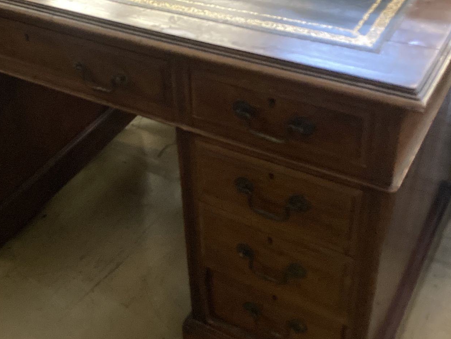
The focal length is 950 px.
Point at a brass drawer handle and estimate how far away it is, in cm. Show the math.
Pixel: (290, 126)
Edges: (234, 113), (312, 133)
Size in the image = √((312 − 234)² + (133 − 113)²) = 81 px
Actual size ≈ 12.8 cm
Depth = focal length × actual size / size in the image = 950 × 12.8 / 81 = 150.1 cm
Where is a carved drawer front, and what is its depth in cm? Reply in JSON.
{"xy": [55, 56], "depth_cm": 170.1}
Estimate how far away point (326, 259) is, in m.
1.65
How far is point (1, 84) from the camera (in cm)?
222.2
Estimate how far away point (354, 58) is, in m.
1.43
